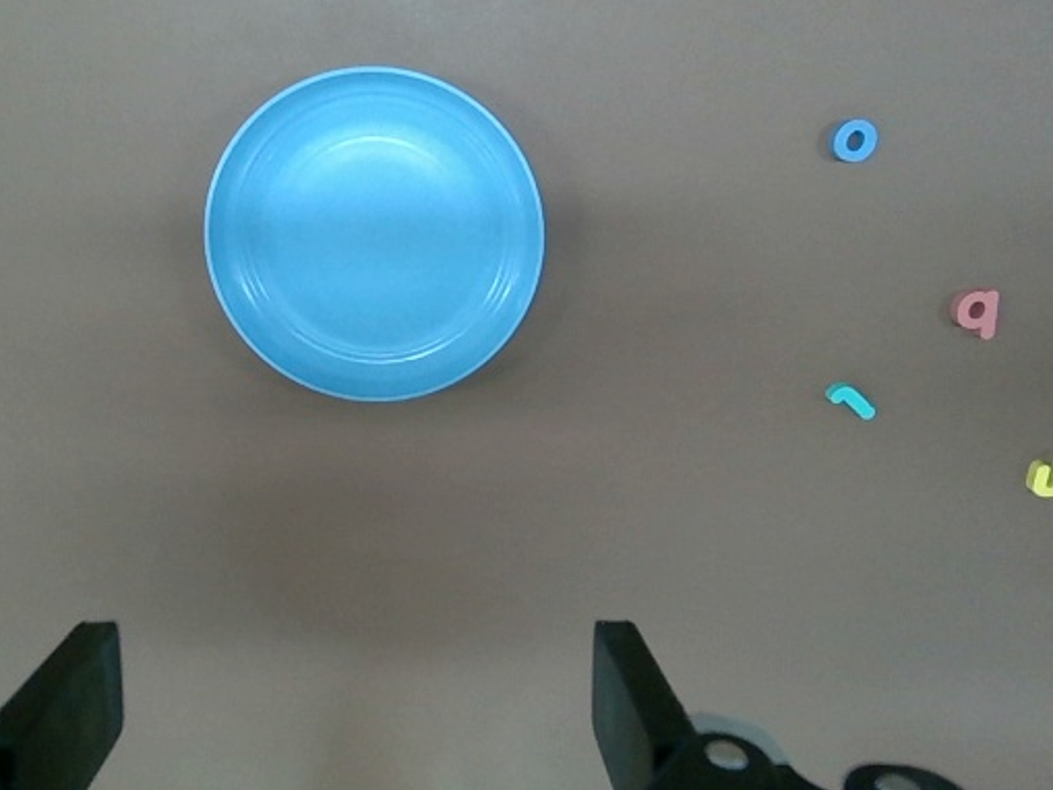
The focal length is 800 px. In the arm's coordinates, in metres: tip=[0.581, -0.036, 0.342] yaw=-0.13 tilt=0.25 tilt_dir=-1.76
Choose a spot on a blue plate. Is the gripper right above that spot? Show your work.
Blue plate: pixel (371, 234)
Going straight down, the gripper lands at: (399, 250)
Error right in the image ≈ -0.017 m
Error up in the image ≈ 0.010 m
Image right, in the arm's axes = (cos(yaw), sin(yaw)) = (cos(-0.13), sin(-0.13)) = (0.992, -0.130)
Image up, in the arm's axes = (-sin(yaw), cos(yaw)) = (0.130, 0.992)
Move = error right × image right + error up × image up = -0.017 × (0.992, -0.130) + 0.010 × (0.130, 0.992) = (-0.016, 0.012) m
Goal = tip + move = (0.581, -0.036) + (-0.016, 0.012) = (0.565, -0.024) m
Length of the move = √((-0.016)² + 0.012²) = 0.02000 m
Lined up (within 0.02 m)? 0.02000 ≥ 0.02, so no
